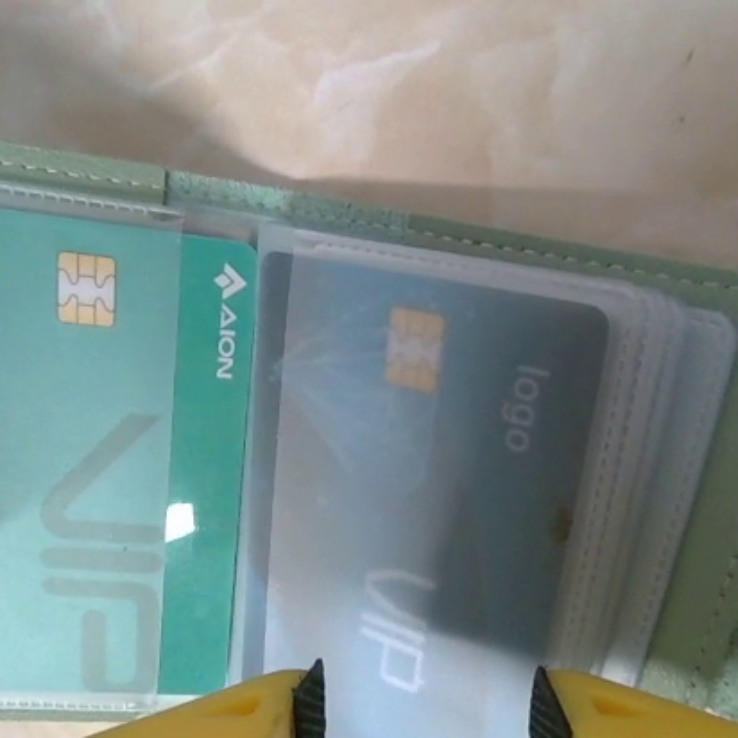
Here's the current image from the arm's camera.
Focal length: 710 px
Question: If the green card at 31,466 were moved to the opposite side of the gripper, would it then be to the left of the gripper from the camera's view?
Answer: No.

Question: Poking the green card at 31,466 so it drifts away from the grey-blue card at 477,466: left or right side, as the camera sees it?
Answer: Right.

